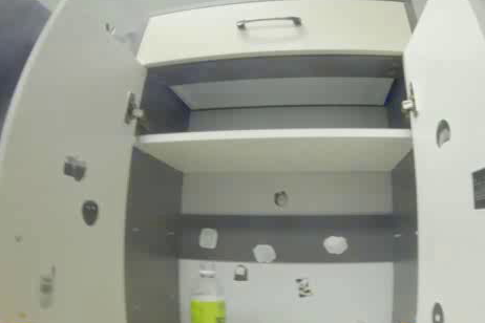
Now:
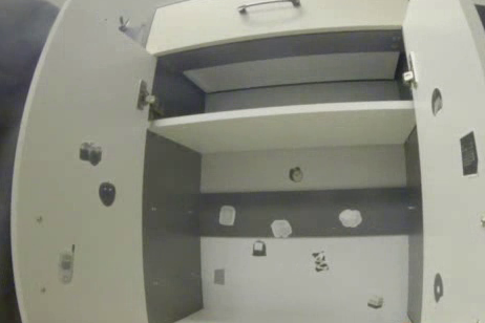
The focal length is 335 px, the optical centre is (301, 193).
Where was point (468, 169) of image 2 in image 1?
[481, 203]
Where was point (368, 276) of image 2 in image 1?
[352, 302]
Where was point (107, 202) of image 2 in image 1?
[90, 221]
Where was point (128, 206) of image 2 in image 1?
[110, 225]
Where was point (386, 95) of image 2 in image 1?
[379, 122]
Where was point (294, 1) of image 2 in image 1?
[295, 20]
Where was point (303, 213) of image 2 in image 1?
[287, 238]
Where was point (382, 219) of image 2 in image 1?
[367, 246]
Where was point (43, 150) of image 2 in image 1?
[26, 161]
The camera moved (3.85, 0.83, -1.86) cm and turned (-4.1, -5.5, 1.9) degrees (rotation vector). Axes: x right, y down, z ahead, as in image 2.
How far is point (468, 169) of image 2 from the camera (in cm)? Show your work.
Match in image 1: (481, 203)
Lens distortion: too large to triangulate
Estimated depth ≈ 28.6 cm
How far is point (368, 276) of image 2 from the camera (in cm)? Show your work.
Match in image 1: (352, 302)
Lens distortion: too large to triangulate
Estimated depth ≈ 76.1 cm
